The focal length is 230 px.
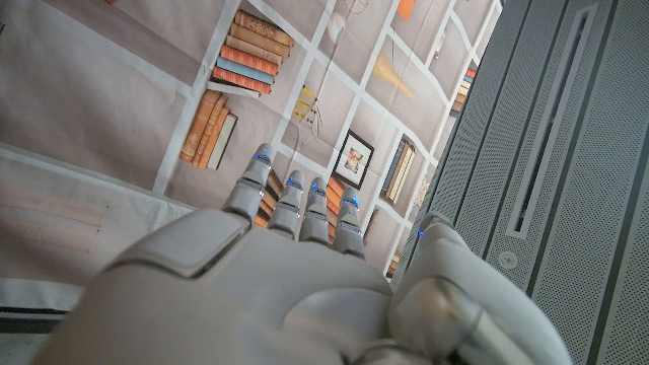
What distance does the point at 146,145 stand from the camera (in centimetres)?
37.4

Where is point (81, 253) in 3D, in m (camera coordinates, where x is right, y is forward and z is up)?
(-0.392, 0.358, -0.093)

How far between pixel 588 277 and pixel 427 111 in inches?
35.09

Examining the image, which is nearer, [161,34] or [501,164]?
[161,34]

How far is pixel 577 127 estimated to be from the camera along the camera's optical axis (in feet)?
3.45

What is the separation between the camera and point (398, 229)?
691 mm

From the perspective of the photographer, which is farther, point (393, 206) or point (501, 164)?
point (501, 164)

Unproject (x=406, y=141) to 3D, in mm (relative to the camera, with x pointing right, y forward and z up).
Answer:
(221, 644, 130)

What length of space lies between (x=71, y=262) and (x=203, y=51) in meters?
0.38

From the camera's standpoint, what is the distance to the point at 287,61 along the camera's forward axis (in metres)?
0.46

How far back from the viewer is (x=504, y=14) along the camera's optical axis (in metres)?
1.62

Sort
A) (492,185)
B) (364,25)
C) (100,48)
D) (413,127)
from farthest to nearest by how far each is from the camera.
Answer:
1. (492,185)
2. (413,127)
3. (364,25)
4. (100,48)

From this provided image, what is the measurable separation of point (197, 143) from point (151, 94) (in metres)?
0.09

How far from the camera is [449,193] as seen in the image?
1.43 metres

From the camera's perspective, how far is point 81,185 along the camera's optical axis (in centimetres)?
34.6

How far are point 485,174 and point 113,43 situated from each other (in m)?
1.56

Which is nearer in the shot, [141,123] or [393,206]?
[141,123]

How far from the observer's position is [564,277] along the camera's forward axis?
905mm

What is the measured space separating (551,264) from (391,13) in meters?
1.11

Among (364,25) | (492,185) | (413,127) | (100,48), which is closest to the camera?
(100,48)

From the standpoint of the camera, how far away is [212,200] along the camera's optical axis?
0.43 m

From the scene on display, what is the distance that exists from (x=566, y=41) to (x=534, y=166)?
2.308ft

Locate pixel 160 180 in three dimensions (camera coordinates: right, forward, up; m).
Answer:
(-0.291, 0.391, 0.015)
